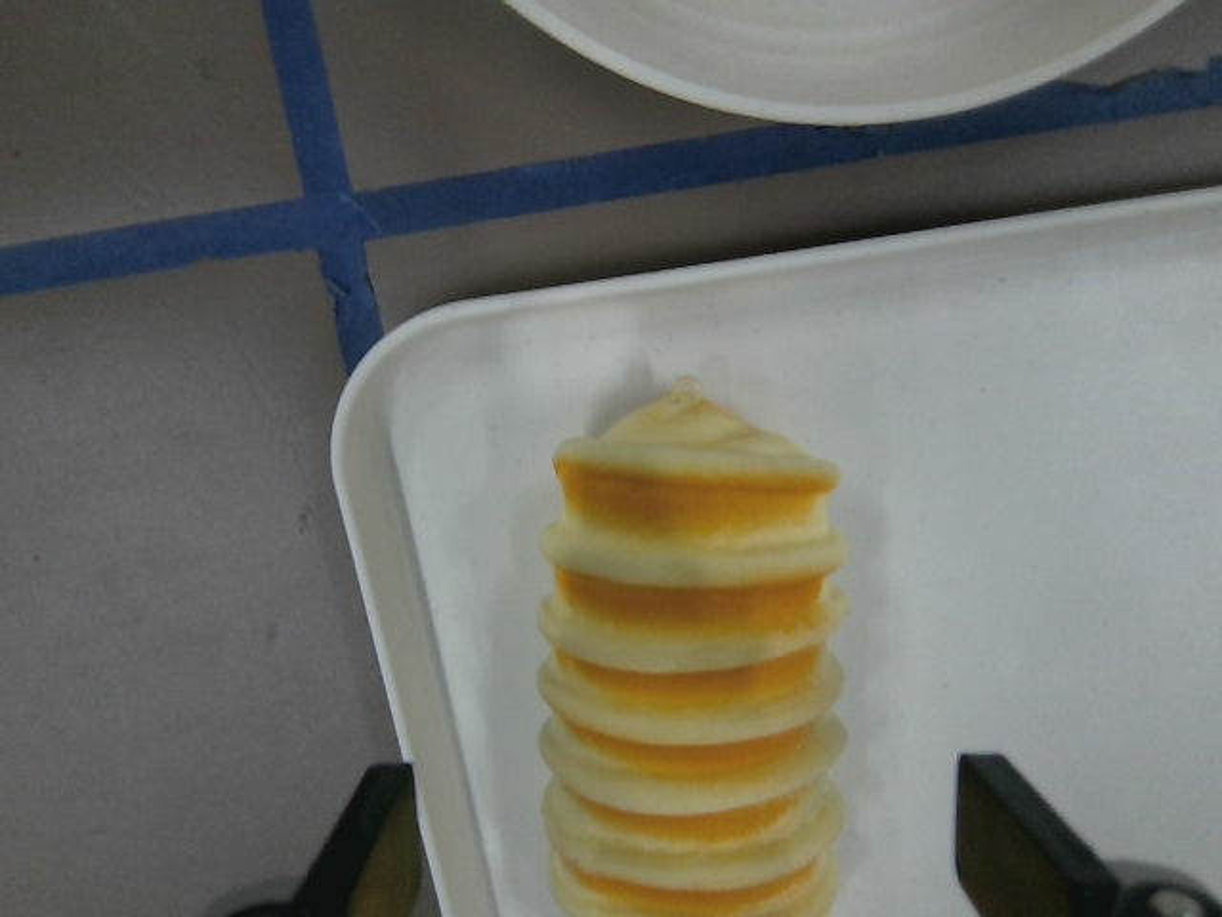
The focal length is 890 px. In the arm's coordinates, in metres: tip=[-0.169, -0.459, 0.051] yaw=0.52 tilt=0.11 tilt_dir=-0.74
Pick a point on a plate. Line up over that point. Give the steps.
Plate: at (1007, 381)
Spot straight below the gripper: (673, 740)
Offset right in the picture ≈ 0.079 m
Offset up in the picture ≈ 0.063 m
Picture right, in the arm's axes = (cos(yaw), sin(yaw)) = (cos(0.52), sin(0.52)) = (0.868, 0.497)
Picture up, in the arm's axes = (-sin(yaw), cos(yaw)) = (-0.497, 0.868)
Move = offset right * picture right + offset up * picture up = 0.079 * (0.868, 0.497) + 0.063 * (-0.497, 0.868) = (0.037, 0.094) m
Goal = tip + move = (-0.169, -0.459) + (0.037, 0.094) = (-0.132, -0.365) m
Length of the move = sqrt(0.037^2 + 0.094^2) = 0.101 m
Lined up already (within 0.02 m)? 0.101 >= 0.02, so no
